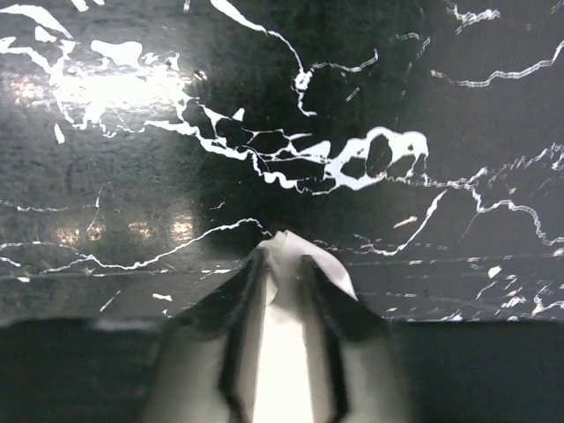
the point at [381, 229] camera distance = 15.5 centimetres.
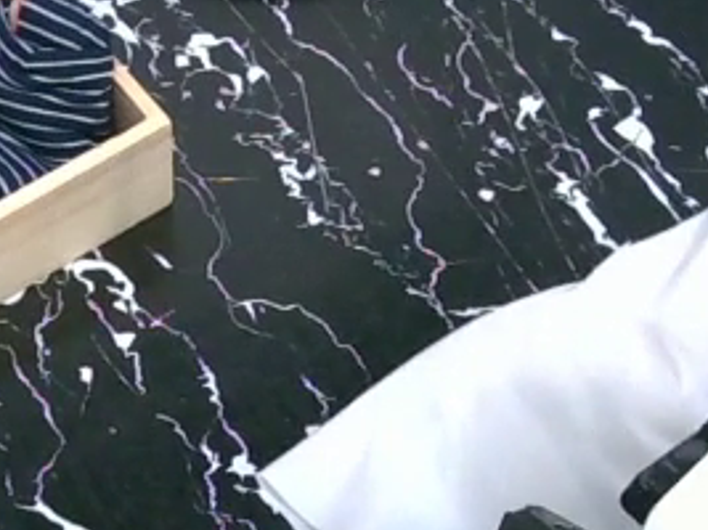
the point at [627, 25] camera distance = 52.8 centimetres.
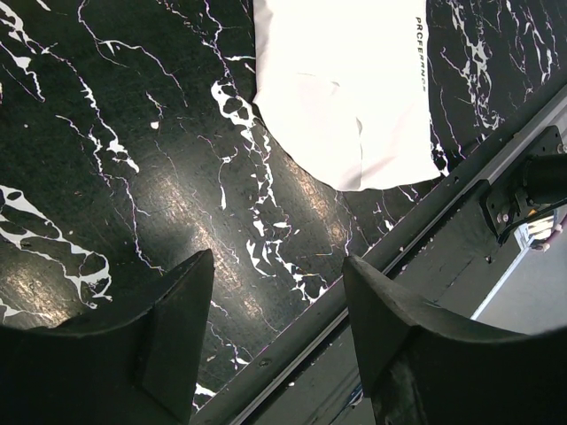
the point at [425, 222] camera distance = 39.5 centimetres.
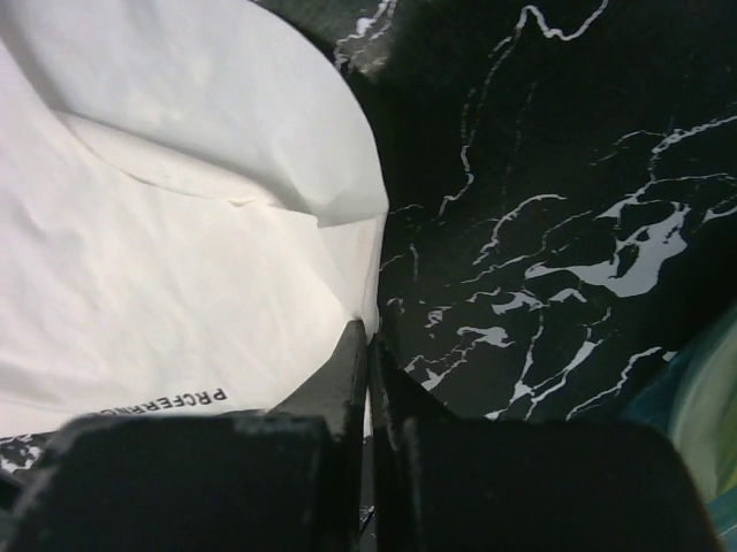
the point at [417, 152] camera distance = 15.5 centimetres.
